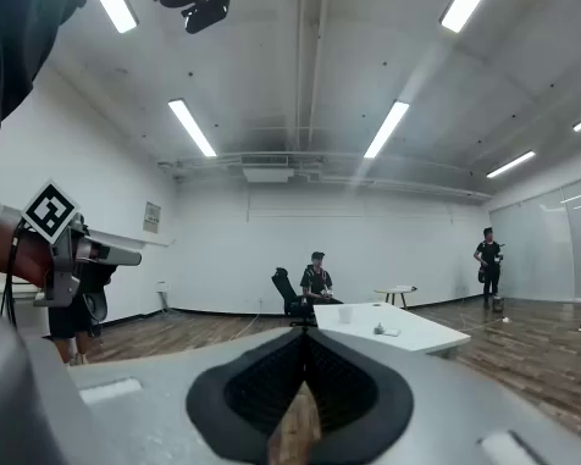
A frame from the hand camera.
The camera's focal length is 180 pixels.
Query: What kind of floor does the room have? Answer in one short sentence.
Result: The room has a brown wood-look floor.
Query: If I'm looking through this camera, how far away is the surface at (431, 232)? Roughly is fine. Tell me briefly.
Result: 3.5 m from the camera.
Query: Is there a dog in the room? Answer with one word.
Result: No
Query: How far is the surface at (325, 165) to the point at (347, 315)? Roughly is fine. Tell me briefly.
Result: Estimated: 3.4 m.
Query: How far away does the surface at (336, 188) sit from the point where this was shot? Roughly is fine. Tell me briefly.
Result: Depth: 3.8 m.
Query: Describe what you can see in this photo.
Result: A wide view from a gripper, with its dark jaws at the bottom, shows a large room with white walls and strip lights on the ceiling. One person in dark clothes and a cap sits near a white table, another stands off to the right, and someone is partly visible at the left. A device with a black-and-white square marker is held up at the left edge.
